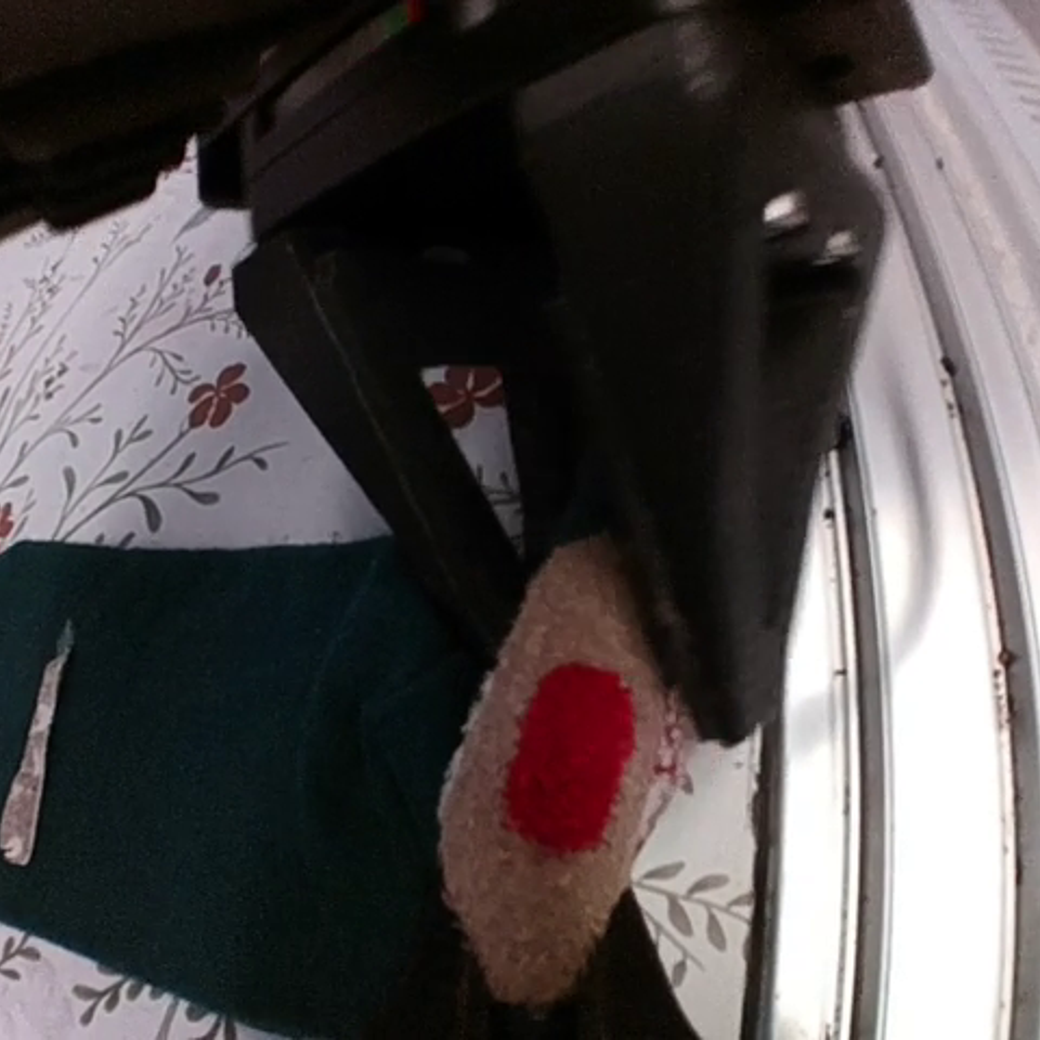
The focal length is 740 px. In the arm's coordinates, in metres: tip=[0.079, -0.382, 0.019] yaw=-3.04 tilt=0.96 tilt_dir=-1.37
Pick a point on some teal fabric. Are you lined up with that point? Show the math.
Teal fabric: at (256, 735)
Going straight down, the gripper lands at: (533, 883)
Gap right in the picture ≈ -0.050 m
Gap up in the picture ≈ 0.023 m
Picture right, in the arm's axes = (cos(yaw), sin(yaw)) = (cos(-3.04), sin(-3.04)) = (-0.995, -0.101)
Picture up, in the arm's axes = (-sin(yaw), cos(yaw)) = (0.101, -0.995)
Move = gap right * picture right + gap up * picture up = -0.050 * (-0.995, -0.101) + 0.023 * (0.101, -0.995) = (0.052, -0.018) m
Goal = tip + move = (0.079, -0.382) + (0.052, -0.018) = (0.131, -0.400) m
Distance to move = sqrt(0.052^2 + (-0.018)^2) = 0.055 m
Lined up (within 0.02 m)? 0.055 >= 0.02, so no
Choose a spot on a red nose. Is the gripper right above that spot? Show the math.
Red nose: at (577, 726)
Going straight down, the gripper lands at: (533, 883)
Gap right in the picture ≈ 0.009 m
Gap up in the picture ≈ 0.017 m
Picture right, in the arm's axes = (cos(yaw), sin(yaw)) = (cos(-3.04), sin(-3.04)) = (-0.995, -0.101)
Picture up, in the arm's axes = (-sin(yaw), cos(yaw)) = (0.101, -0.995)
Move = gap right * picture right + gap up * picture up = 0.009 * (-0.995, -0.101) + 0.017 * (0.101, -0.995) = (-0.007, -0.018) m
Goal = tip + move = (0.079, -0.382) + (-0.007, -0.018) = (0.072, -0.400) m
Distance to move = sqrt((-0.007)^2 + (-0.018)^2) = 0.019 m
Lined up (within 0.02 m)? 0.019 < 0.02, so yes
